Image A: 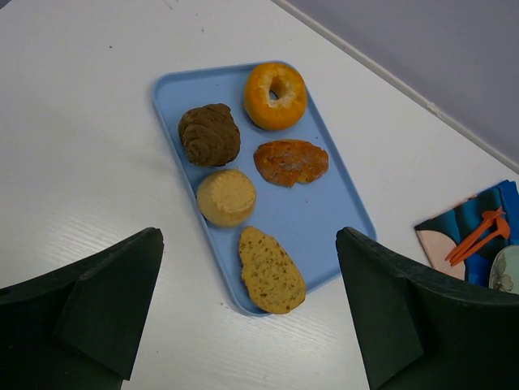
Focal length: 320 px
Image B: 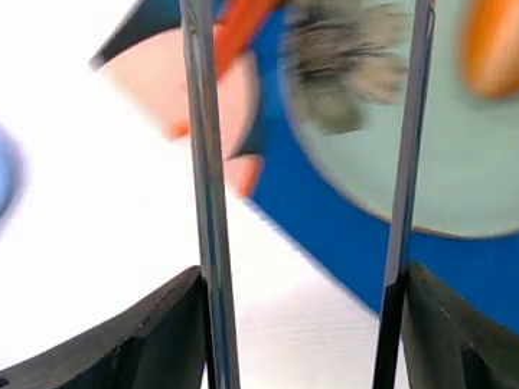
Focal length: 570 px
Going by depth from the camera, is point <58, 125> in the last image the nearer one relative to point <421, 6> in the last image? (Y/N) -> N.
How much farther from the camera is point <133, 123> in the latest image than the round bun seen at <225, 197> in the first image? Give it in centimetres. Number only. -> 5.3
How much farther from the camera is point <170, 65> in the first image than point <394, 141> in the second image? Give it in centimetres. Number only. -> 8.7
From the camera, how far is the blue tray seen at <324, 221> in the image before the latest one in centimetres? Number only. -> 41.7
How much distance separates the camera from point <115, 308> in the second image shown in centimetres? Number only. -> 38.2
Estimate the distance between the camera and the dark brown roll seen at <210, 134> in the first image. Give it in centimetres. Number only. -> 32.0
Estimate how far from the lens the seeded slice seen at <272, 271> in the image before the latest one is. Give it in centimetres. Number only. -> 34.5
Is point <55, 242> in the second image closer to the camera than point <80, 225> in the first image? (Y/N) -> N.
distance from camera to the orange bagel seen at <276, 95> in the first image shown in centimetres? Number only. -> 42.9
